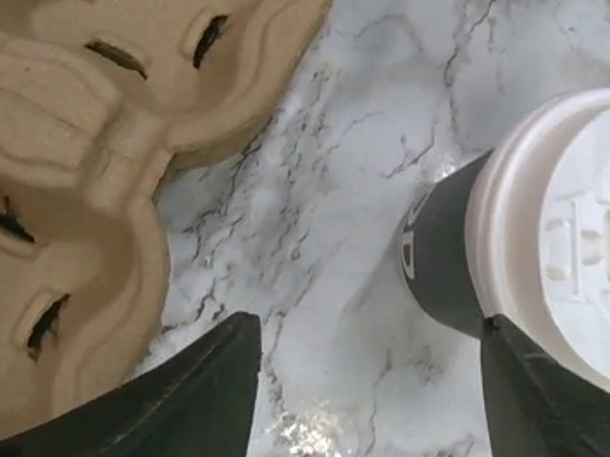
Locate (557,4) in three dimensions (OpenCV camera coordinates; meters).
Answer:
(0.117, -0.105, 0.303)

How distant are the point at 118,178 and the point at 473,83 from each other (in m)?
0.165

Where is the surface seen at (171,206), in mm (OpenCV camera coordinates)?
(-50, -8, 266)

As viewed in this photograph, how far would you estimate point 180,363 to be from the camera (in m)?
0.115

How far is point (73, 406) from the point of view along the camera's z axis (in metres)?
0.186

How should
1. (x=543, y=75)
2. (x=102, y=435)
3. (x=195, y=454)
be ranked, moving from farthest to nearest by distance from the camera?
(x=543, y=75) > (x=195, y=454) > (x=102, y=435)

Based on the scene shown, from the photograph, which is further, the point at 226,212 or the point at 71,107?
the point at 226,212

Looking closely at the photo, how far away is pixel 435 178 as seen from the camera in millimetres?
286

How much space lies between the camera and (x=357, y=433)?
0.274 metres

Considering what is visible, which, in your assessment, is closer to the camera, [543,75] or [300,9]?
[300,9]

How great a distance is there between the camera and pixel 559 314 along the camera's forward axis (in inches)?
6.36

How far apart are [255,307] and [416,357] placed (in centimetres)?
7.0

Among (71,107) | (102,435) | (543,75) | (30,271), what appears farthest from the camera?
(543,75)

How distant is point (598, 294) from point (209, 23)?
0.158 meters

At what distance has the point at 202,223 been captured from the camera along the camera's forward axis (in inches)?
10.51

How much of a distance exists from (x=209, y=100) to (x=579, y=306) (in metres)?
0.124

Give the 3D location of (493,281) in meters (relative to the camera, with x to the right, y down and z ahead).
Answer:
(0.047, 0.013, 0.165)

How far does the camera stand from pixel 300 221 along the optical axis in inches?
10.80

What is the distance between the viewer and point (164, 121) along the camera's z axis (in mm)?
202

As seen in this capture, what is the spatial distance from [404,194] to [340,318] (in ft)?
0.192

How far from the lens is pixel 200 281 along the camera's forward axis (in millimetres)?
266

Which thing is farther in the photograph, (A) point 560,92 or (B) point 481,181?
(A) point 560,92

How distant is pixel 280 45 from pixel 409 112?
0.099 m
